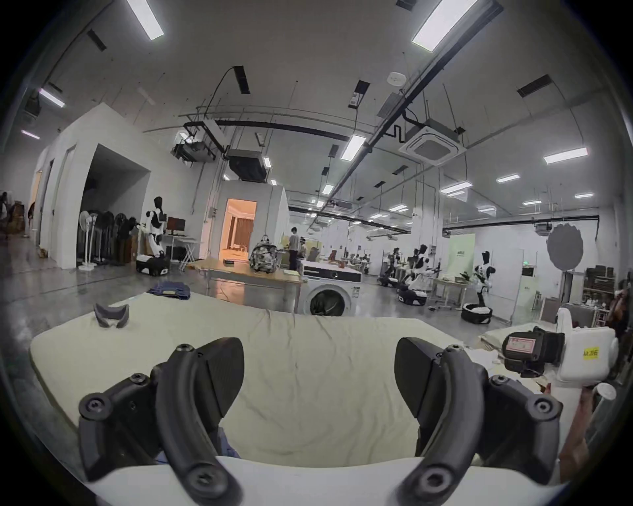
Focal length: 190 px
How far away does the spot at (x=245, y=98) sit from the point where this was shot, in feet? Digits only. Answer: 13.6
If I'm looking through this camera, how far away is the spot at (x=282, y=95), in feet? Digits only. Answer: 13.4
Identify whichever of the spot at (x=264, y=171) and the spot at (x=450, y=134) lies farther from the camera. Answer: spot at (x=264, y=171)
Quick check: how far is the spot at (x=245, y=98) from the spot at (x=365, y=113), in feet? Digits only. Answer: 12.1
How far is the spot at (x=264, y=171) from the spot at (x=252, y=271), in feet? Digits only. Answer: 17.8
Which lies at a shorter distance from the camera: the spot at (x=252, y=271) or the spot at (x=184, y=218)? Answer: spot at (x=252, y=271)
